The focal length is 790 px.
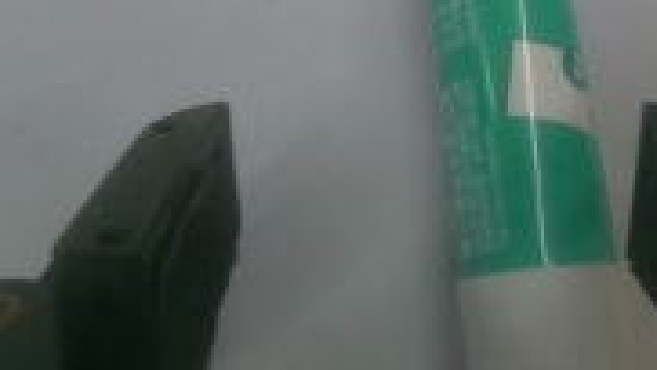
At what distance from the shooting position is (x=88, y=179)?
0.129 meters

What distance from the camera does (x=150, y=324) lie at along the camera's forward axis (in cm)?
6.9

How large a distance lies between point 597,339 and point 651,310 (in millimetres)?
32

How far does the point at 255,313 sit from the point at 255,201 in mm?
18

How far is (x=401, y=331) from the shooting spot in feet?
0.436

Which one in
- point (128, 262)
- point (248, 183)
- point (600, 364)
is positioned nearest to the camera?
point (128, 262)

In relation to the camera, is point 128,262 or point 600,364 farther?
point 600,364

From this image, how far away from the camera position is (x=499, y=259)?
11.7 cm

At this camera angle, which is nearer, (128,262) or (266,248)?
(128,262)

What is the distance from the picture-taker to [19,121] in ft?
0.425

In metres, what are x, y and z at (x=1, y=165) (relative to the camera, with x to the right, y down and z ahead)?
(-0.052, -0.003, 0.128)

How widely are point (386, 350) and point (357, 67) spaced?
49mm

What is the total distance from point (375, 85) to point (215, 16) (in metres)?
0.031

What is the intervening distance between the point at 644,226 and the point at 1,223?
3.82 inches

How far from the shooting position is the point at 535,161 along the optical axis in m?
0.118

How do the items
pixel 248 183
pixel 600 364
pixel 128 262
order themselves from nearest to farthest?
pixel 128 262 < pixel 600 364 < pixel 248 183

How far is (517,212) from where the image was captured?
4.61 inches

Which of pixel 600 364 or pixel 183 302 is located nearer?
pixel 183 302

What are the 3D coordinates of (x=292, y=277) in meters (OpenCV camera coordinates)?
(-0.006, 0.015, 0.132)

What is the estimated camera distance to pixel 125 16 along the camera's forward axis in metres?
0.136

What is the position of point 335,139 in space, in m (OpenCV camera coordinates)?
(0.001, -0.008, 0.138)

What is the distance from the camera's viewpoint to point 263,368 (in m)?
0.128
